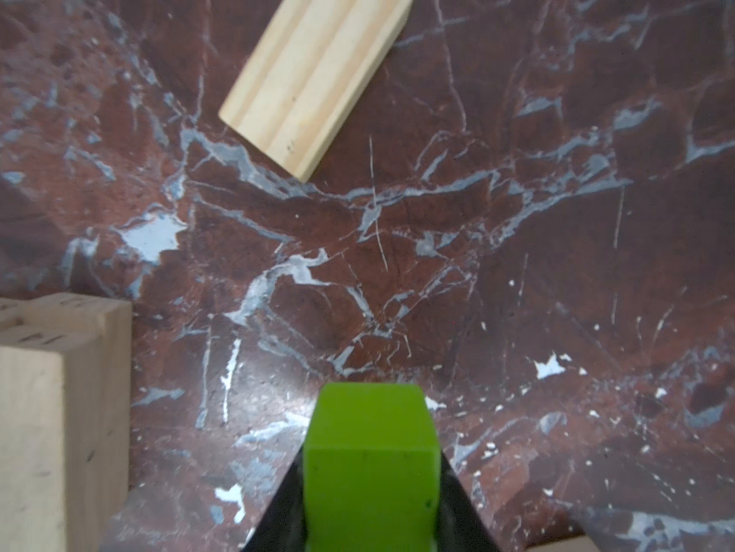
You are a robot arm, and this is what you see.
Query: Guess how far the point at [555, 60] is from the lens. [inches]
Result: 4.3 inches, roughly.
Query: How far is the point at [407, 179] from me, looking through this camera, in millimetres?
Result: Roughly 112 millimetres from the viewpoint.
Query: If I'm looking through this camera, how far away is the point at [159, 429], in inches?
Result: That's 4.8 inches.
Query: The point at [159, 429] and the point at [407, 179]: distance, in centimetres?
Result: Roughly 13.1 centimetres.
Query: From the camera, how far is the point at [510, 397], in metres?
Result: Looks like 0.128 metres.
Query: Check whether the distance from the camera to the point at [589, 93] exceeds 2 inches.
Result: Yes
